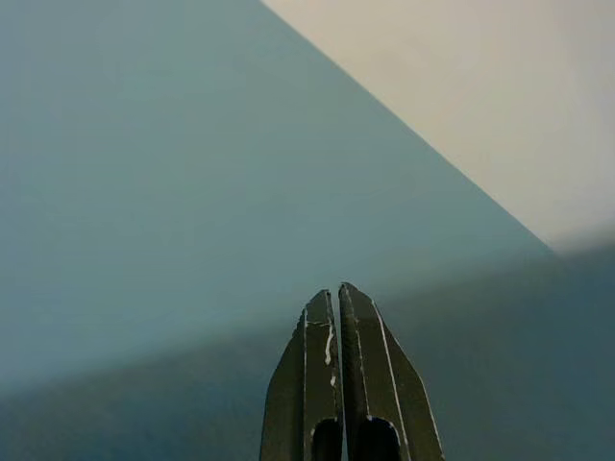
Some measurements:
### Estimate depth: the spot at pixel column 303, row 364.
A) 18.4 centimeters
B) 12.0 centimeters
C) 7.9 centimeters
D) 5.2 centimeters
C

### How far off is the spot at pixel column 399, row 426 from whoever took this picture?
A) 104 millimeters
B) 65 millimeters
B

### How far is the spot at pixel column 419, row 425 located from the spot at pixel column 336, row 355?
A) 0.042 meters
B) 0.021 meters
B

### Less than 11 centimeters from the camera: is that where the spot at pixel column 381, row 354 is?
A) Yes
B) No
A

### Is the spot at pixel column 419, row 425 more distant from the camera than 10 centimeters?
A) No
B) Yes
A

